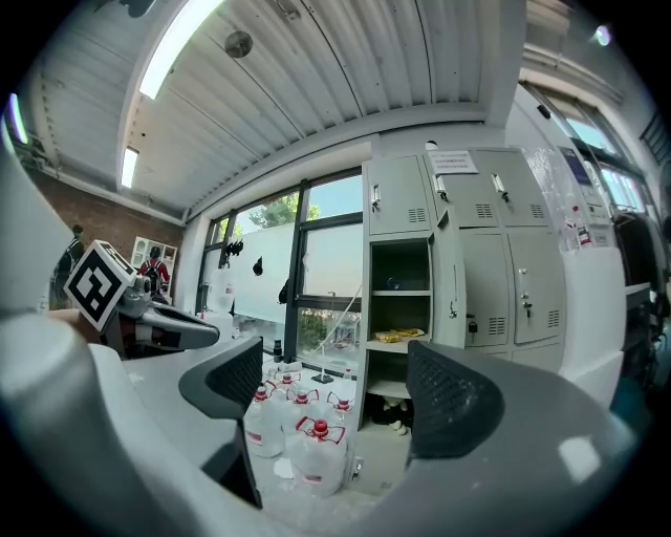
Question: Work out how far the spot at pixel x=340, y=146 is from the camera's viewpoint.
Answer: 1.45 metres

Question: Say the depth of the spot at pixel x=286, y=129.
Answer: 1.47 metres

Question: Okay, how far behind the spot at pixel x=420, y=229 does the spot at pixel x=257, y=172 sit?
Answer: 1.30 metres

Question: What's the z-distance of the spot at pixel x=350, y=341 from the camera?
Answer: 1.55 metres

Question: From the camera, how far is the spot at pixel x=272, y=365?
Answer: 1.35 metres

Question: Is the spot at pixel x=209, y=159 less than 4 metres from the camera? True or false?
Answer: True

